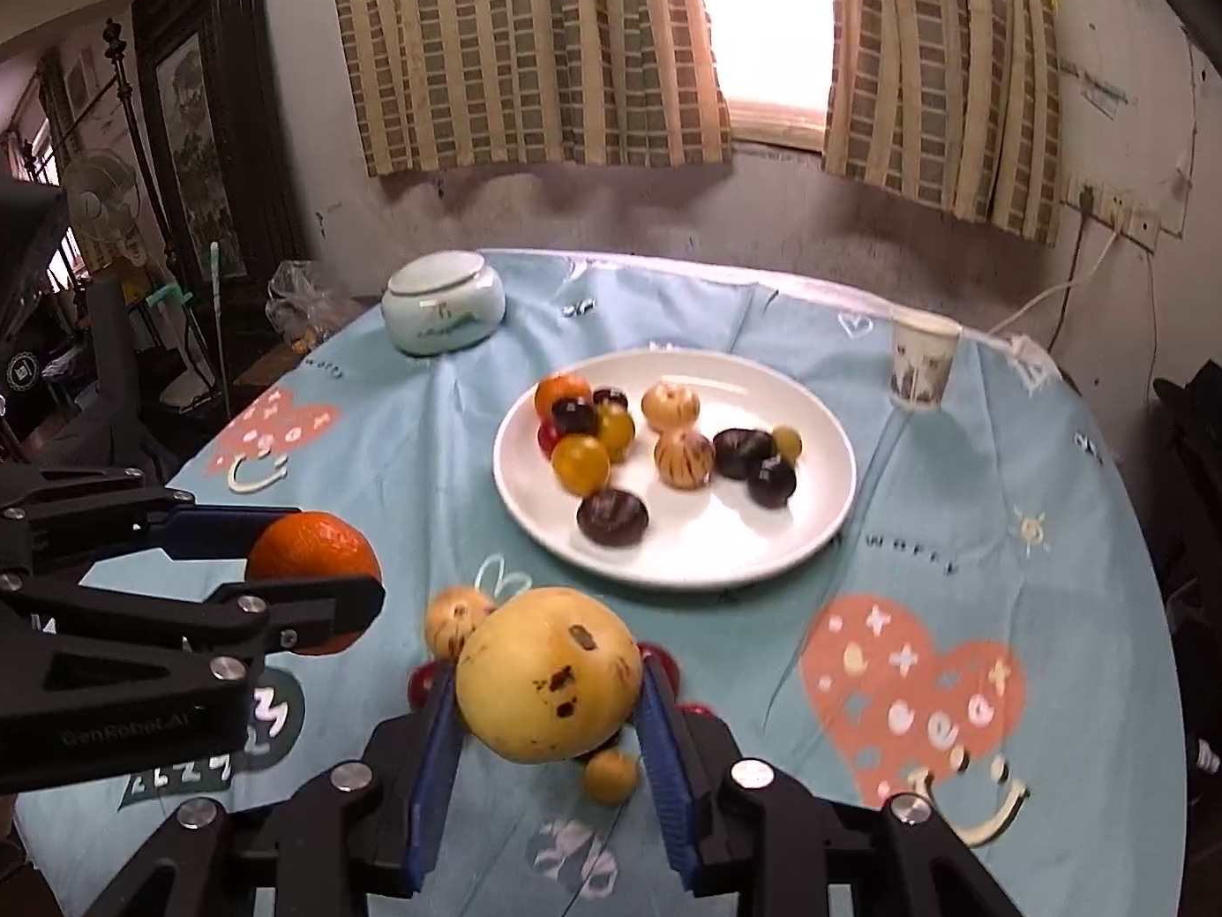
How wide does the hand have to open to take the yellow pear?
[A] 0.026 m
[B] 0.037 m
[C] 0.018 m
[B] 0.037 m
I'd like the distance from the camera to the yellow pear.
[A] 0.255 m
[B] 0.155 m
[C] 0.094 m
[C] 0.094 m
